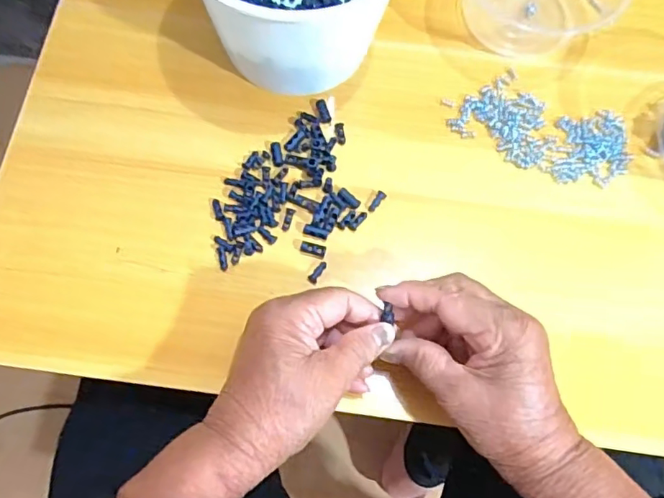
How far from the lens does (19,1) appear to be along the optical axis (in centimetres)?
90.2

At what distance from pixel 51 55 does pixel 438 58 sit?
322mm

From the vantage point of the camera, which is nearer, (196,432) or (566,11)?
(196,432)

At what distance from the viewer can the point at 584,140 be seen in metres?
0.423

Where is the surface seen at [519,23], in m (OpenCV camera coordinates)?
(0.159, -0.192, 0.458)

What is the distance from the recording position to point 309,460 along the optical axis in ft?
2.615

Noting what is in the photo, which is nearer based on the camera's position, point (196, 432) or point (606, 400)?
point (196, 432)

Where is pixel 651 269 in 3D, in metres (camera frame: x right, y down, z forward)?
(0.236, 0.015, 0.401)

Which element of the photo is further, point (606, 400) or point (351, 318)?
point (606, 400)

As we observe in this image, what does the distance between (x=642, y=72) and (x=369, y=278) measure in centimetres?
29.2

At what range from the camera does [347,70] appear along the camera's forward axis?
0.424 m

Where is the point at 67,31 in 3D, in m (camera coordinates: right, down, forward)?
(-0.226, -0.186, 0.446)

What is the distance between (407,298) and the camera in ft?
1.061

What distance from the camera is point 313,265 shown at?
1.257 feet

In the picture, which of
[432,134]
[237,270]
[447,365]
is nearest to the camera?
[447,365]

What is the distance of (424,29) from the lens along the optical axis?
0.460 m

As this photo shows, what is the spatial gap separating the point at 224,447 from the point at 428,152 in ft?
0.869

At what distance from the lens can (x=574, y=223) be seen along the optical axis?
41.1 centimetres

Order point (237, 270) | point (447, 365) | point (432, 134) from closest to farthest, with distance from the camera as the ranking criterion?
point (447, 365) → point (237, 270) → point (432, 134)

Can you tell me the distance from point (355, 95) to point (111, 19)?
0.240m

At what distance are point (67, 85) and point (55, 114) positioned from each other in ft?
0.159

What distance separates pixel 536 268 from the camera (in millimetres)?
410

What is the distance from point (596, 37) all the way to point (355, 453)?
2.075ft
